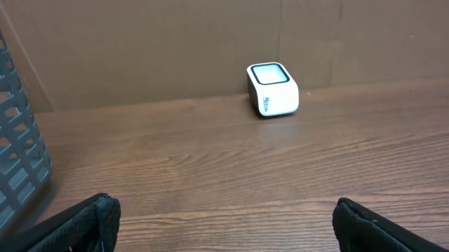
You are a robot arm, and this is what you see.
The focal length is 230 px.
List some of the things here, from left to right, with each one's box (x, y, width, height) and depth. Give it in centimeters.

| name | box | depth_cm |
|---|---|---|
| gray plastic basket | [0, 34, 53, 200] | 27.8 |
| white digital timer | [247, 62, 53, 55] | 46.9 |

